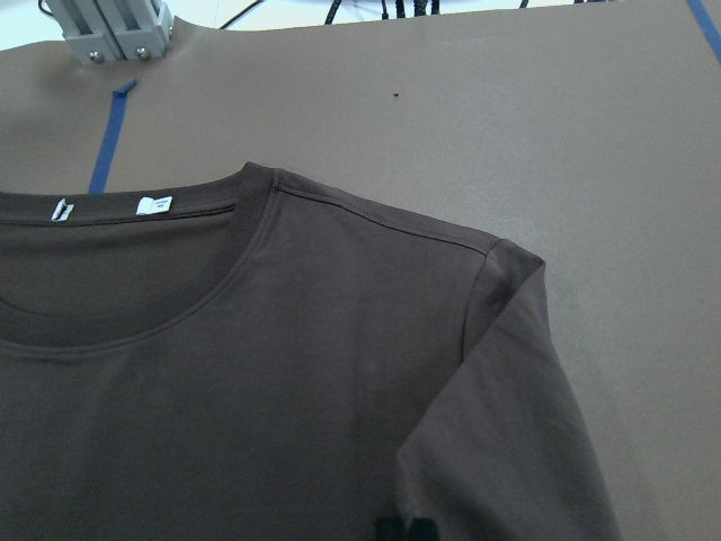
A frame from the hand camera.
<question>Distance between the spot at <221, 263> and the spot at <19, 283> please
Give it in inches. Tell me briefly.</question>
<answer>Best guess: 4.4 in.</answer>
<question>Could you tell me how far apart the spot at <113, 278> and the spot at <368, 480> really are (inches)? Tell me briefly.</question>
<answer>Close to 6.8 in.</answer>
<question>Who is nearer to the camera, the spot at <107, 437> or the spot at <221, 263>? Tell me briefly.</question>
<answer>The nearer one is the spot at <107, 437>.</answer>
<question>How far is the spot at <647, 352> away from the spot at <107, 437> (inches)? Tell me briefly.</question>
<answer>About 10.0 in.</answer>
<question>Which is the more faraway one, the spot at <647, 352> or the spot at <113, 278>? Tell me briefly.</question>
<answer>The spot at <113, 278> is farther.</answer>
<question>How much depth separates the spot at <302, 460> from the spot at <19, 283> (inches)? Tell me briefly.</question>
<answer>By about 2.2 in.</answer>
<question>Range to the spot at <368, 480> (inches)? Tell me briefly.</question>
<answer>Estimated at 8.8 in.</answer>
